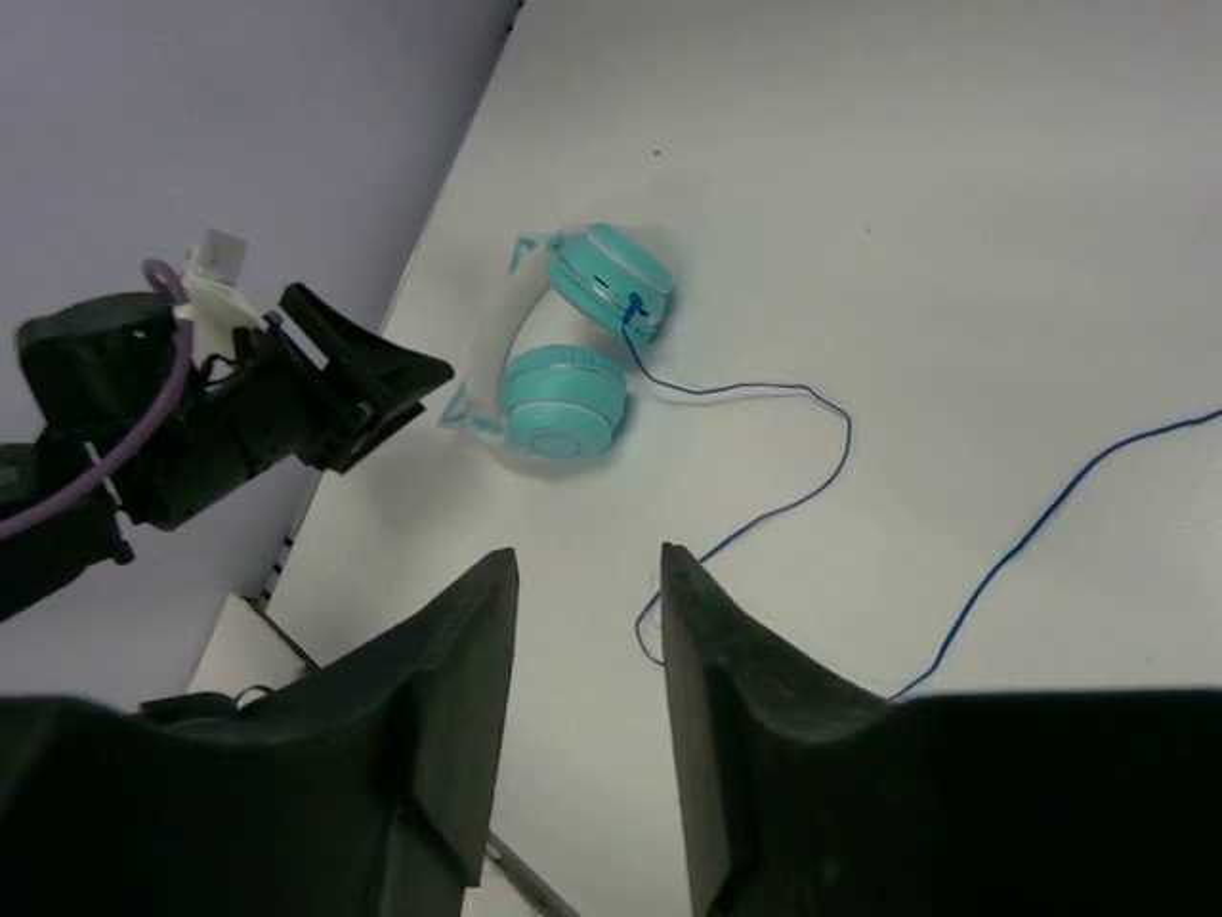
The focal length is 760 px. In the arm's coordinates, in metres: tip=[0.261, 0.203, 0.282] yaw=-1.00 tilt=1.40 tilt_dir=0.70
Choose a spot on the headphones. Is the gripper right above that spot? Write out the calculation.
Headphones: pixel (571, 358)
Going straight down, the gripper lands at: (969, 715)
Error right in the image ≈ -0.164 m
Error up in the image ≈ 0.220 m
Image right, in the arm's axes = (cos(yaw), sin(yaw)) = (cos(-1.00), sin(-1.00)) = (0.540, -0.841)
Image up, in the arm's axes = (-sin(yaw), cos(yaw)) = (0.841, 0.540)
Move = error right * image right + error up * image up = -0.164 * (0.540, -0.841) + 0.220 * (0.841, 0.540) = (0.096, 0.257) m
Goal = tip + move = (0.261, 0.203) + (0.096, 0.257) = (0.357, 0.460) m
Length of the move = sqrt(0.096^2 + 0.257^2) = 0.274 m
Lined up (within 0.02 m)? 0.274 >= 0.02, so no
